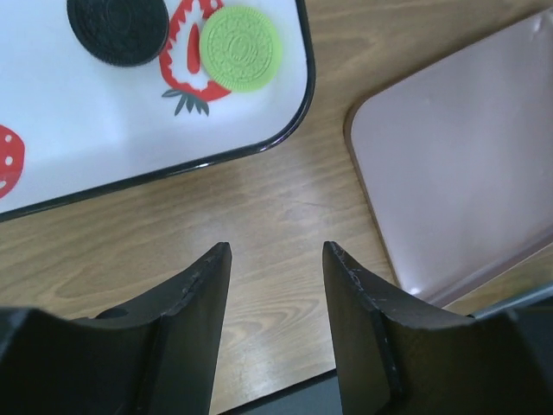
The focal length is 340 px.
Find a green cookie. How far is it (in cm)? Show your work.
Pixel: (242, 47)
Edge pixels: (200, 49), (282, 49)
Size in pixels = 282 − 200 = 82 px
Actual size ≈ 4.5 cm
Depth = focal length × actual size ÷ size in pixels = 340 × 4.5 ÷ 82 = 18.7 cm
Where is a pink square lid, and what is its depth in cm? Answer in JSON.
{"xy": [458, 173], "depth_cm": 25.9}
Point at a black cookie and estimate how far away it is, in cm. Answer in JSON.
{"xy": [118, 28], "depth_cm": 16.8}
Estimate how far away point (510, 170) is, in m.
0.270
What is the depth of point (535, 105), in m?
0.258
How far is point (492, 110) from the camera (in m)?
0.250
